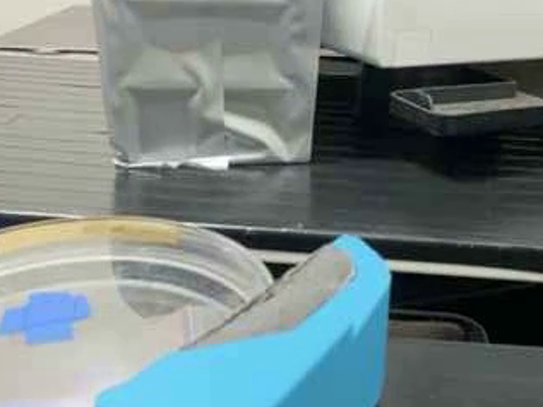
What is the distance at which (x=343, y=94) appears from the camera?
0.438m

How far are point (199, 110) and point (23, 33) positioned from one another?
0.374 meters

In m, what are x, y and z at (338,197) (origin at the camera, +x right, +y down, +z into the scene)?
(0.027, -0.002, 0.296)

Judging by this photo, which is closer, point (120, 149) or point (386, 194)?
point (386, 194)

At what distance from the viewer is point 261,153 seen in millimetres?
331

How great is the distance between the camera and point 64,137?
1.210 ft

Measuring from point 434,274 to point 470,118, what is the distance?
0.077 meters

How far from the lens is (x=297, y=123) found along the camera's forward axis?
1.072 ft

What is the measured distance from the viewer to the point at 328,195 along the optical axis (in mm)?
298

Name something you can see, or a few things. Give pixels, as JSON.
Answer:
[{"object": "dish", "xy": [127, 356]}]

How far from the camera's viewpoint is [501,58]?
1.156 ft

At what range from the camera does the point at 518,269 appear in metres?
0.254

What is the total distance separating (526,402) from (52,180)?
218 millimetres

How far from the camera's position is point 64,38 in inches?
24.22

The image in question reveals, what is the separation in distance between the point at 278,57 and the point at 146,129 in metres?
0.065

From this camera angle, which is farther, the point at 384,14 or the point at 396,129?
the point at 396,129

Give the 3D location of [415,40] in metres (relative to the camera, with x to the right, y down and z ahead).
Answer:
(0.064, -0.073, 0.328)
